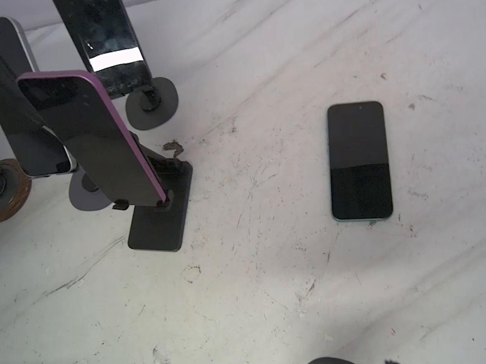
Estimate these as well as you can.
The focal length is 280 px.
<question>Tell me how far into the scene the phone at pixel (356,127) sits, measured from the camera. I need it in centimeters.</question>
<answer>35.4cm.</answer>
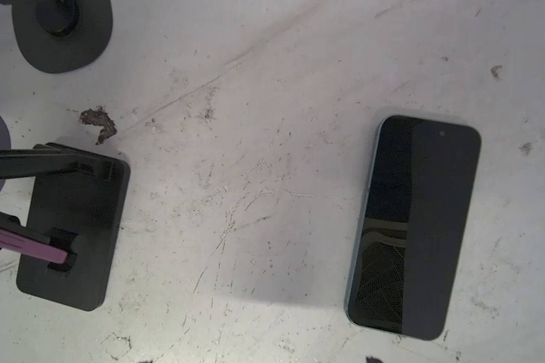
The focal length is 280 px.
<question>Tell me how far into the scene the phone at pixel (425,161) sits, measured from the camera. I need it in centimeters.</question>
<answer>19.5cm.</answer>
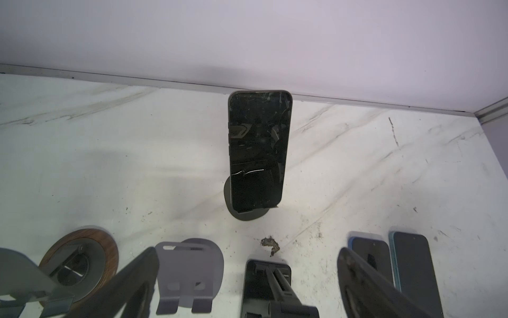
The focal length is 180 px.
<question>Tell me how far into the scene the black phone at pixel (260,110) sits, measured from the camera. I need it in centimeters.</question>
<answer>19.3cm.</answer>
